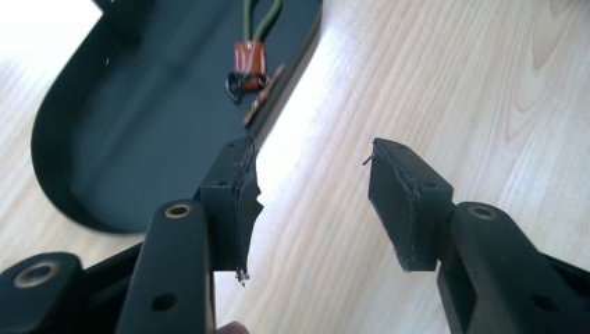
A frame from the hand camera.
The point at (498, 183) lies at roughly 238 mm from the camera.
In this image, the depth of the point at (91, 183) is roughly 248 mm.
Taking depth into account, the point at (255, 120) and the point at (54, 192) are 160 mm apart.
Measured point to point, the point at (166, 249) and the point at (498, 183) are 258 mm apart.
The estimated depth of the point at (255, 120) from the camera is 246 mm.
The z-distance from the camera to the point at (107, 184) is 248 mm.
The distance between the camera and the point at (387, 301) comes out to 225 mm.
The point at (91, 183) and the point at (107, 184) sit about 14 mm from each other.
